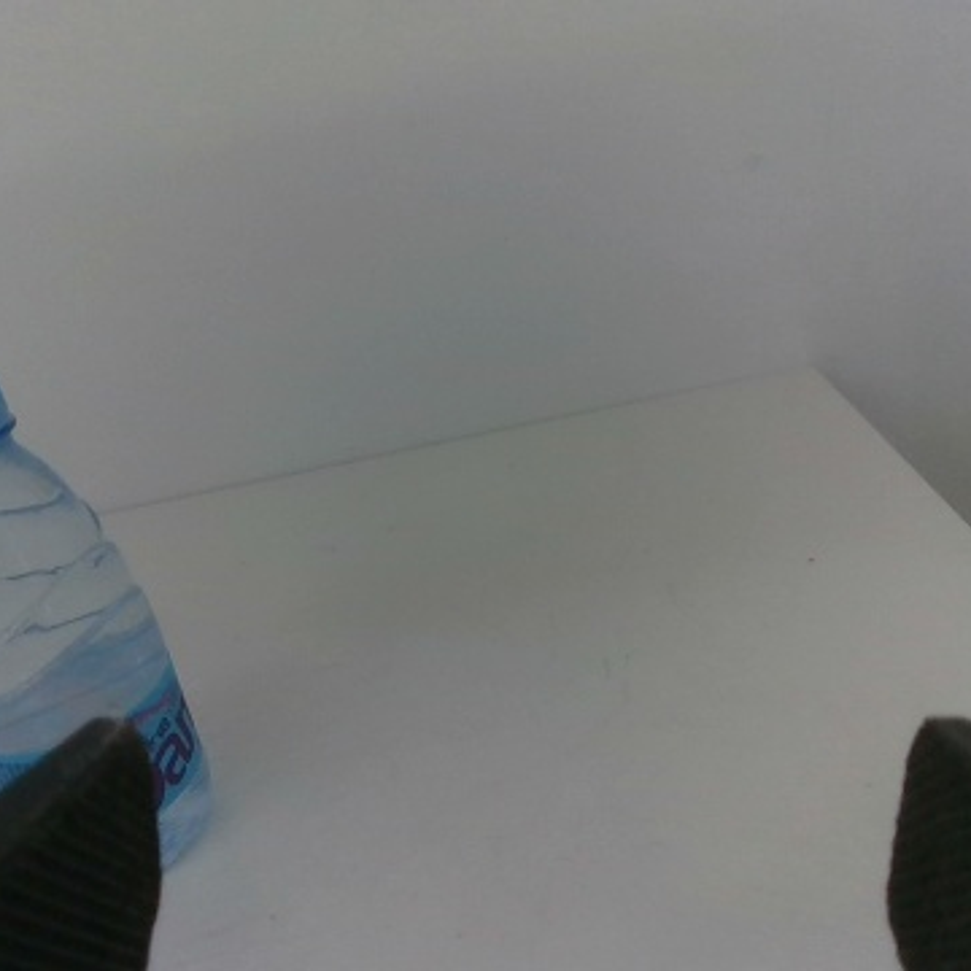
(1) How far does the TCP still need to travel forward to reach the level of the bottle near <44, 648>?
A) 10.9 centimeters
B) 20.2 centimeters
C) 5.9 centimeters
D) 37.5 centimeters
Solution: B
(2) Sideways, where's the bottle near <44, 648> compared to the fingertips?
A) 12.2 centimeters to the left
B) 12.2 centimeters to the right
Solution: A
